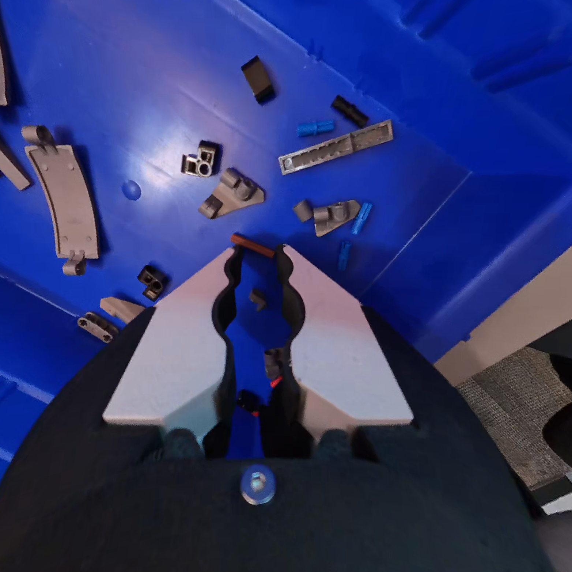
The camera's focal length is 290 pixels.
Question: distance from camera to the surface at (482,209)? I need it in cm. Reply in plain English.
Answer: The surface at (482,209) has a depth from the camera of 12.0 cm.

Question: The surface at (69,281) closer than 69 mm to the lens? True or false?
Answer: False

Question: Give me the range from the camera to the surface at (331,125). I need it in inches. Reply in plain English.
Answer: The camera is separated from the surface at (331,125) by 4.9 in.

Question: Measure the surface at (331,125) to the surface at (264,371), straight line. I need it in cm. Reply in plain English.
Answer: In the real scene, the surface at (331,125) and the surface at (264,371) are separated by 13.9 cm, point to point.

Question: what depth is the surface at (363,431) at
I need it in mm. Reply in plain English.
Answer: In camera coordinates, the surface at (363,431) has a depth of 64 mm.

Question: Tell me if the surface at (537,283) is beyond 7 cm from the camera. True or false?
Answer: True

